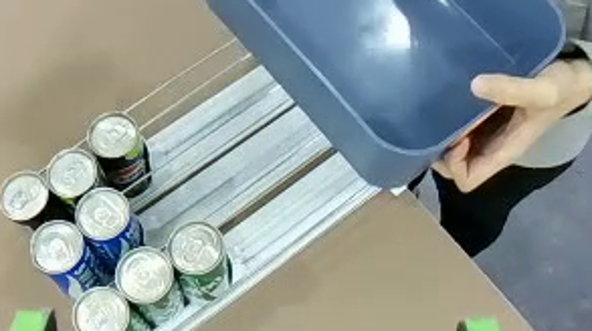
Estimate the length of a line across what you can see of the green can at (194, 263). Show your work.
Real size ≈ 4.7 cm
Endpoints: (177, 270), (226, 253)
Size in the image = √((226 − 177)² + (270 − 253)²) = 52 px
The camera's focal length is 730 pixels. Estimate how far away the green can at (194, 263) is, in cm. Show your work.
Depth = focal length × real size / size in the image = 730 × 4.7 / 52 = 66.0 cm
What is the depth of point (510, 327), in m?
0.735
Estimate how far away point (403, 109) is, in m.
0.622
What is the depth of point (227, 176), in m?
0.822
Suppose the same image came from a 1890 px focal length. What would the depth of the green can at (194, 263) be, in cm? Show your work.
Depth = focal length × real size / size in the image = 1890 × 4.7 / 52 = 170.8 cm
